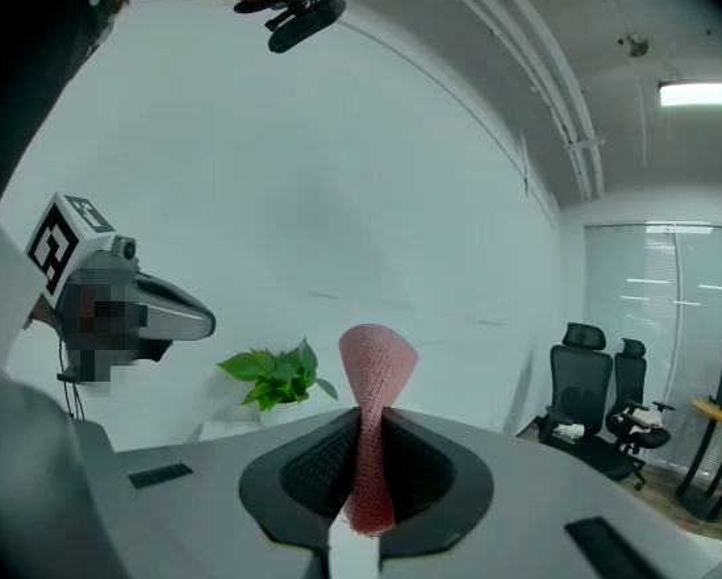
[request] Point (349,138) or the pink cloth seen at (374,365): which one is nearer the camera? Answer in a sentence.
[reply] Between point (349,138) and the pink cloth seen at (374,365), the one that comes first in depth is the pink cloth seen at (374,365).
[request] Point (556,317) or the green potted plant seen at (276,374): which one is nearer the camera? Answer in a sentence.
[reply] Between point (556,317) and the green potted plant seen at (276,374), the one that comes first in depth is the green potted plant seen at (276,374).
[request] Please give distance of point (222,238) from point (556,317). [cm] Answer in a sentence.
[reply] The 3D distance between point (222,238) and point (556,317) comes to 279.1 centimeters.
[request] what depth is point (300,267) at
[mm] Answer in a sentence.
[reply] Relative to the camera, point (300,267) sits at a depth of 461 millimeters.
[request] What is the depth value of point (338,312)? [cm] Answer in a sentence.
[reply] Point (338,312) appears at a camera distance of 50.1 centimeters.
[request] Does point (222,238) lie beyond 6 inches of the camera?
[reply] yes
